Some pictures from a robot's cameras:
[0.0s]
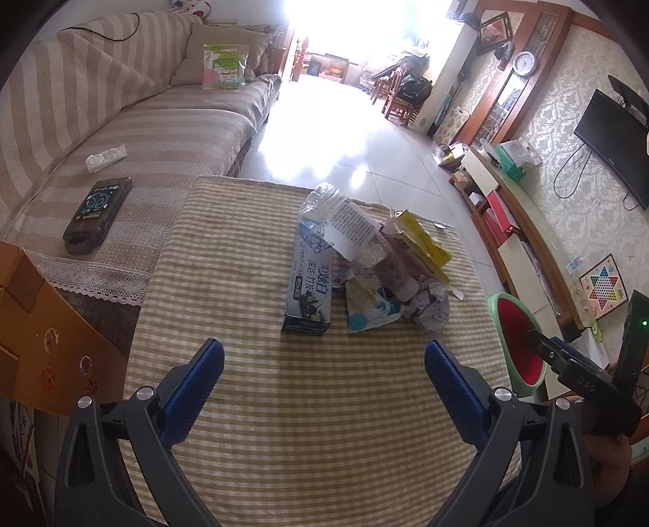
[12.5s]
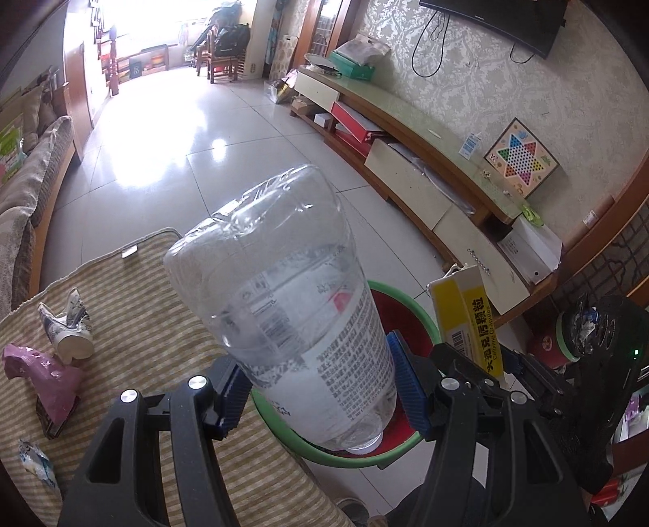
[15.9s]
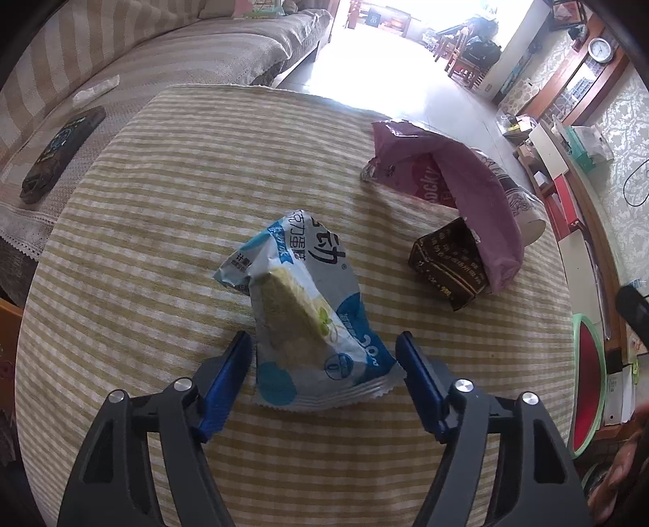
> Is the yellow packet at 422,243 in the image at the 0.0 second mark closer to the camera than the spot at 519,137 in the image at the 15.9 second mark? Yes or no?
yes
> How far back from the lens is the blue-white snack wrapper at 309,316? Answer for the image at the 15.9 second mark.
9.2 centimeters
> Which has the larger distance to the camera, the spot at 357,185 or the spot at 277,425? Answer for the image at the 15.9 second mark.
the spot at 357,185
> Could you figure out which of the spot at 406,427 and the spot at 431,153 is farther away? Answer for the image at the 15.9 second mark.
the spot at 431,153
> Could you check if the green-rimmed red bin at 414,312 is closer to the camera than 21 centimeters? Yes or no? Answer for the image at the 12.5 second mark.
no
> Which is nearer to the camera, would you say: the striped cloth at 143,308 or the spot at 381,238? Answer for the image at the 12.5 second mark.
the striped cloth at 143,308
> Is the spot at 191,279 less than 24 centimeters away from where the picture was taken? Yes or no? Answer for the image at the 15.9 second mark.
yes
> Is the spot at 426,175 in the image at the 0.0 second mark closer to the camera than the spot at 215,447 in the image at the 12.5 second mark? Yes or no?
no
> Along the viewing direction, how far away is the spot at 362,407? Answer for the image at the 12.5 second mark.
8.5 centimeters
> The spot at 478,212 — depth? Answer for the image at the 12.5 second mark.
79.5 centimeters
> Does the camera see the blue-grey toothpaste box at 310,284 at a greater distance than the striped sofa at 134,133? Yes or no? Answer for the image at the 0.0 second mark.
no
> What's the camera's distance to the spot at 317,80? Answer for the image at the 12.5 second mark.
115.7 centimeters
